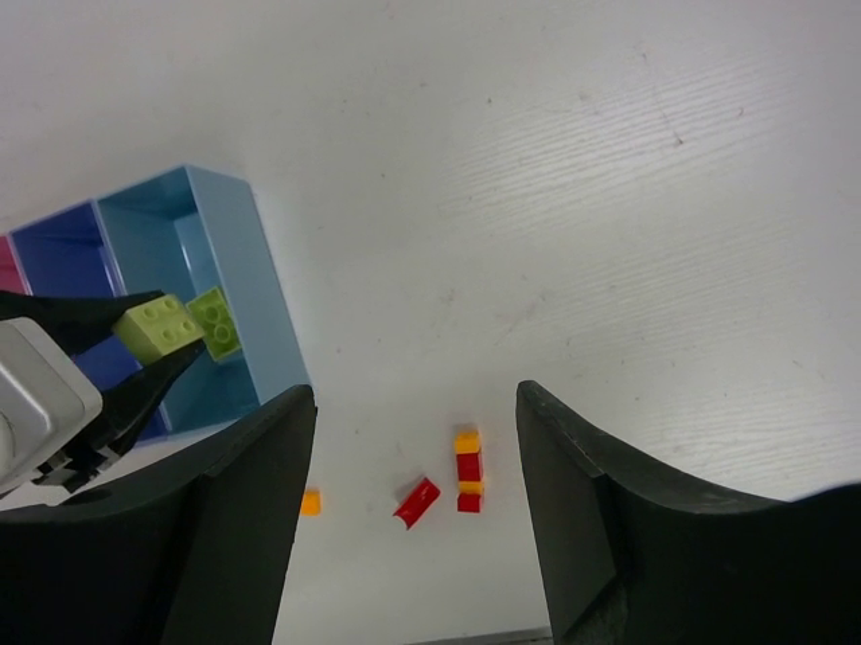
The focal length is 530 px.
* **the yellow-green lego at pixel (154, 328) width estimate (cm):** 3.7
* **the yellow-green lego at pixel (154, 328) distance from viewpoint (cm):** 29.3
